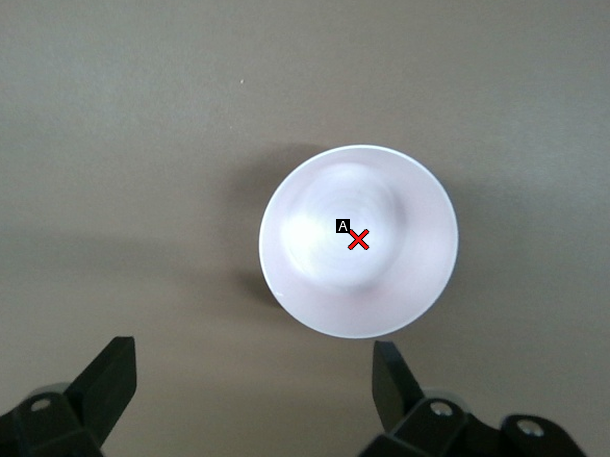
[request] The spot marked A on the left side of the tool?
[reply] No
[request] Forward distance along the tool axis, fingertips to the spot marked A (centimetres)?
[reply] Around 12.9 cm
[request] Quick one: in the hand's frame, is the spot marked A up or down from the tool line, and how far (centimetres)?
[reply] 3.1 cm up
